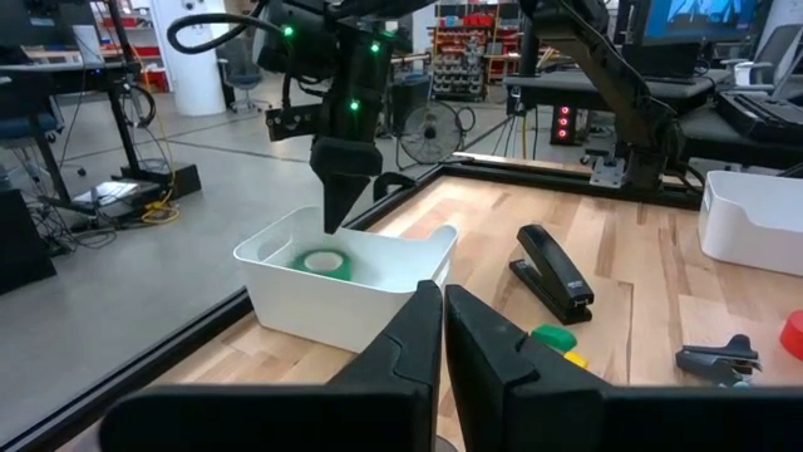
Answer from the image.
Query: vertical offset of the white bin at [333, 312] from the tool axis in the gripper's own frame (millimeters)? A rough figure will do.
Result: Should be 133 millimetres down.
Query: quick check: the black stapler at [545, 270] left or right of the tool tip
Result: I'm going with right.
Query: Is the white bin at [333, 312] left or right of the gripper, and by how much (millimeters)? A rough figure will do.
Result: Best guess: 74 millimetres to the left.
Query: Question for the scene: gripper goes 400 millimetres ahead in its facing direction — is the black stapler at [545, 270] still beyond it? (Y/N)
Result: N.
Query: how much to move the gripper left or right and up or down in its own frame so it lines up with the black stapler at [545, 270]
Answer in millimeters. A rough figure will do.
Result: The gripper should go 139 millimetres to the right and 135 millimetres down.
